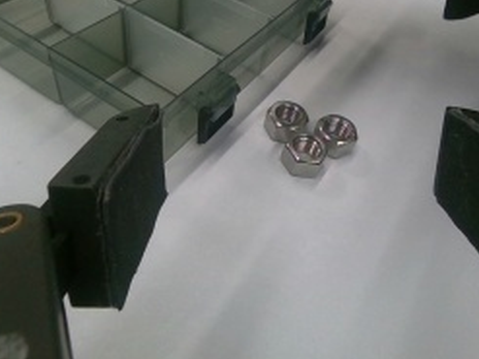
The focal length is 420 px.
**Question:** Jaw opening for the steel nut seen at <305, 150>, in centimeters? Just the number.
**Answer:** 2

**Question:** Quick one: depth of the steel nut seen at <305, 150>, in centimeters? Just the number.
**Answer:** 21

